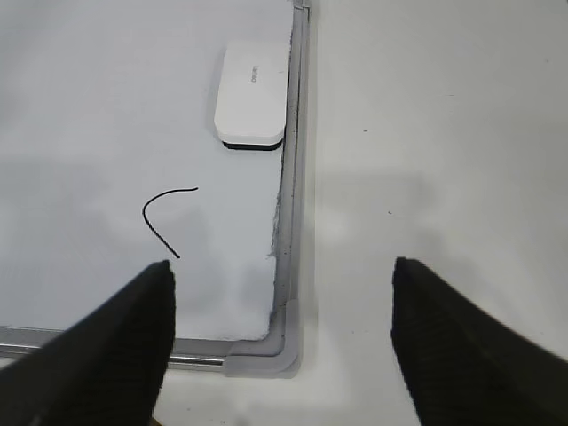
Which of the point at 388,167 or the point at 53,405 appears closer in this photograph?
the point at 53,405

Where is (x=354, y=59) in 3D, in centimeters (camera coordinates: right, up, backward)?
(7.7, 15.4, -48.8)

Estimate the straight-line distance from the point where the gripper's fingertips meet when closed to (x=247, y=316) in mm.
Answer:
194

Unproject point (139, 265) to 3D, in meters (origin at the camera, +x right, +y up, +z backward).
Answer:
(-0.108, -0.051, -0.324)

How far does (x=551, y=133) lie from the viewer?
433 millimetres

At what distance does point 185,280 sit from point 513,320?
0.240m

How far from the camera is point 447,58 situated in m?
0.497

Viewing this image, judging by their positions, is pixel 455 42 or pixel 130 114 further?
pixel 455 42

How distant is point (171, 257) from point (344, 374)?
15.0 centimetres

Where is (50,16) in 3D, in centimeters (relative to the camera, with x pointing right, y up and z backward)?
(-26.4, 20.2, -49.1)

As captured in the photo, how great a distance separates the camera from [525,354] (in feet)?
0.243

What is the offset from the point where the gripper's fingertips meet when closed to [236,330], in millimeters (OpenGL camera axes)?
(-33, -66, -177)

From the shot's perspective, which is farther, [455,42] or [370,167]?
[455,42]

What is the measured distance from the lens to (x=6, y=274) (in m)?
0.315

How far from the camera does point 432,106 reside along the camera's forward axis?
0.449m

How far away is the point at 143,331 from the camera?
97 millimetres

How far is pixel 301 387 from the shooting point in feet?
0.955

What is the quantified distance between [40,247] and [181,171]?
0.395 ft

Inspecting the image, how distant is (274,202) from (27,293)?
190mm

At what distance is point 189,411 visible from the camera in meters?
0.282

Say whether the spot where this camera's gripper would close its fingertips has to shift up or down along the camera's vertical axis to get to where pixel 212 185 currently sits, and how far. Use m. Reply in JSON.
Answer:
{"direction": "up", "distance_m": 0.035}

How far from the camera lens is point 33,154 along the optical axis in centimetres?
37.9

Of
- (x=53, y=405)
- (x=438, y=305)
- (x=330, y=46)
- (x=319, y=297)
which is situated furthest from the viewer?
(x=330, y=46)

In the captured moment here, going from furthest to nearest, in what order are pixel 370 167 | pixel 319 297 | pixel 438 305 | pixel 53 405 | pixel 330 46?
pixel 330 46
pixel 370 167
pixel 319 297
pixel 438 305
pixel 53 405

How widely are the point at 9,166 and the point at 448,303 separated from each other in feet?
1.278

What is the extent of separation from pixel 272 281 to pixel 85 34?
35.3cm

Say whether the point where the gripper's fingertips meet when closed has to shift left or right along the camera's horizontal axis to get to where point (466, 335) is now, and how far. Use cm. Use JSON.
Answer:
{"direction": "right", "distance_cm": 3.4}
